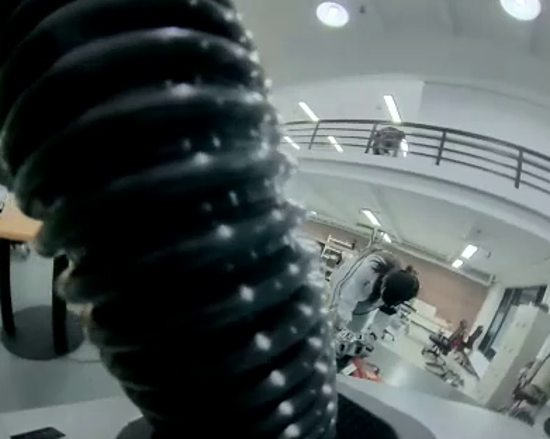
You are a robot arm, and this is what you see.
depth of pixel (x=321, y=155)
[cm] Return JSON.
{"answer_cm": 419}
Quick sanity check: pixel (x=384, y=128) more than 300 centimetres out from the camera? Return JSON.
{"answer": true}
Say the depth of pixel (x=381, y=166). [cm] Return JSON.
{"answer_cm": 339}
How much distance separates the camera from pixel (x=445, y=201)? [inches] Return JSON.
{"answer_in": 109}
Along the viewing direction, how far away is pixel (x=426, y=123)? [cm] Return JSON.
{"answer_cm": 335}
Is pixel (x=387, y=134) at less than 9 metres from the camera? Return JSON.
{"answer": true}
